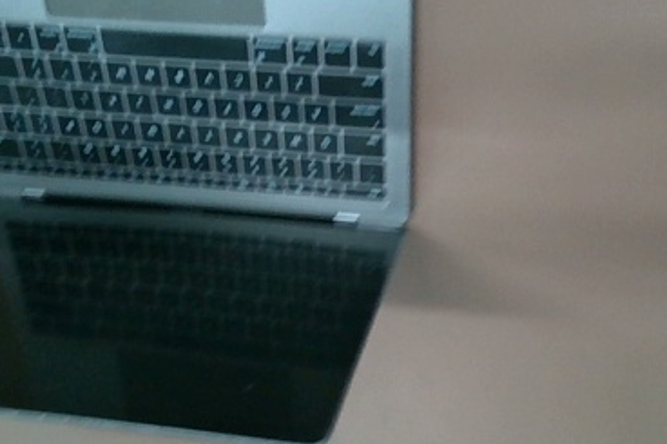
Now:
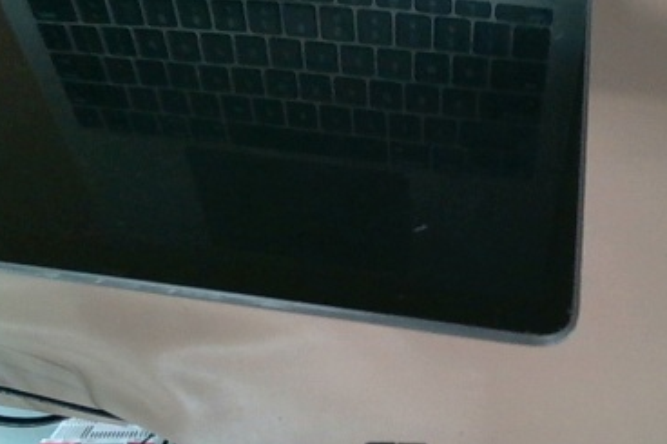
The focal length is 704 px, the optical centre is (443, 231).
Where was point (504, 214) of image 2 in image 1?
[303, 379]
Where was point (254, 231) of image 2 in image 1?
[145, 389]
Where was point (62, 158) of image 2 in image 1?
[28, 346]
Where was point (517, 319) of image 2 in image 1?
[293, 436]
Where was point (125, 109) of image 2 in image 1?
[74, 316]
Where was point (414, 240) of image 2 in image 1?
[243, 394]
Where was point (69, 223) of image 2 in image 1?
[28, 385]
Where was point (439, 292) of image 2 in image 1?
[251, 422]
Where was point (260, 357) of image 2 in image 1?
out of view
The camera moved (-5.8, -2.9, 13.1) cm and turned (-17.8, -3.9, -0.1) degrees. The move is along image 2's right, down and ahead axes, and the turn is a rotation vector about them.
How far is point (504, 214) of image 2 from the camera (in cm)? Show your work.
In image 1: (303, 379)
Lens distortion: small
Corrected for the turn = (303, 379) rotated by (17.8, 3.9, 0.1) degrees = (354, 157)
Disparity in x = 354 − 504 = -150 px
Pixels from centre = 354 − 443 = -89 px
Depth = (focal length × move right − pixels from centre × move ahead) / disparity = (704 × (-5.8) − (-89) × 13.1) / (-150) = (-4083.2 − (-1165.9)) / (-150) = -2917.3 / (-150) = 19.4 cm
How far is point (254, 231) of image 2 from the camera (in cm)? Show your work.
In image 1: (145, 389)
Lens distortion: small
Corrected for the turn = (145, 389) rotated by (17.8, 3.9, 0.1) degrees = (205, 166)
Disparity in y = 166 − 231 = -65 px
Pixels from centre = 166 − 231 = -65 px
Depth = (focal length × move down − pixels from centre × move ahead) / disparity = (704 × (-2.9) − (-65) × 13.1) / (-65) = (-2041.6 − (-851.5)) / (-65) = -1190.1 / (-65) = 18.3 cm
